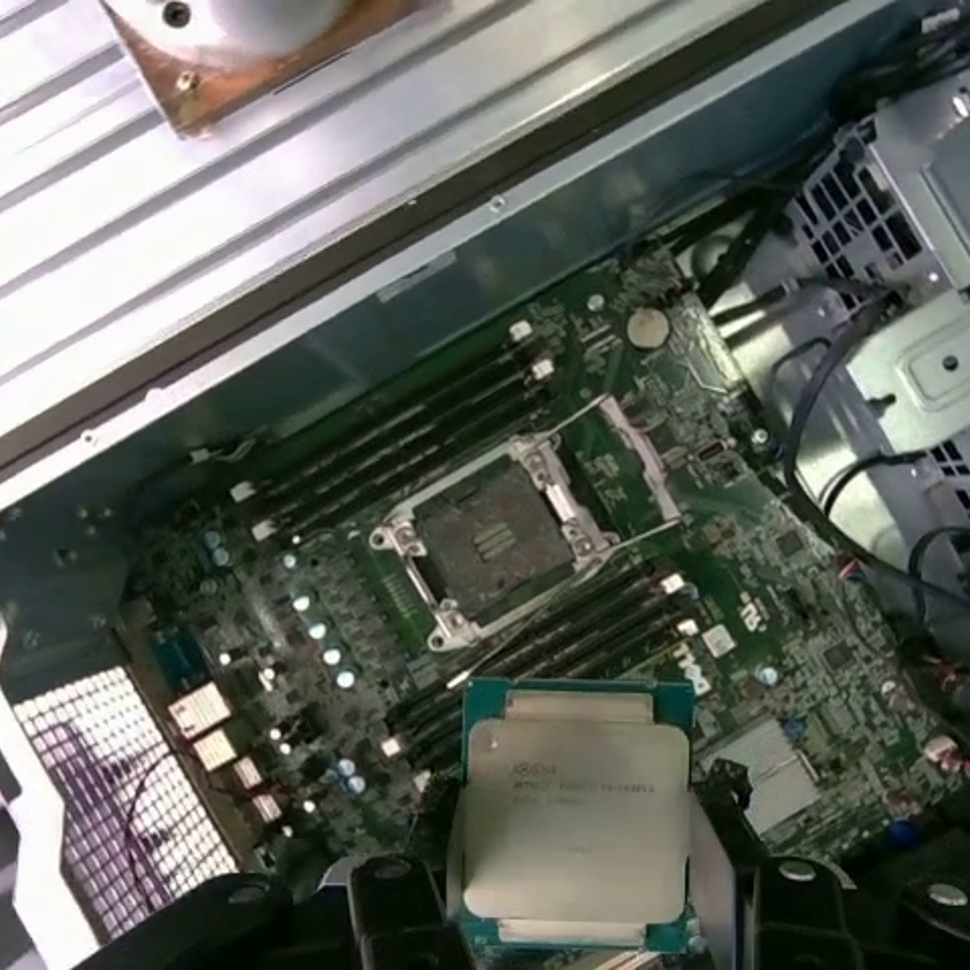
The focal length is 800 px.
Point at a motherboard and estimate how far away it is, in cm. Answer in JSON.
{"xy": [548, 504], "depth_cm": 38.0}
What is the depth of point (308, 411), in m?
0.377
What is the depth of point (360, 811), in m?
0.379
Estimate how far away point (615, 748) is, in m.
0.154
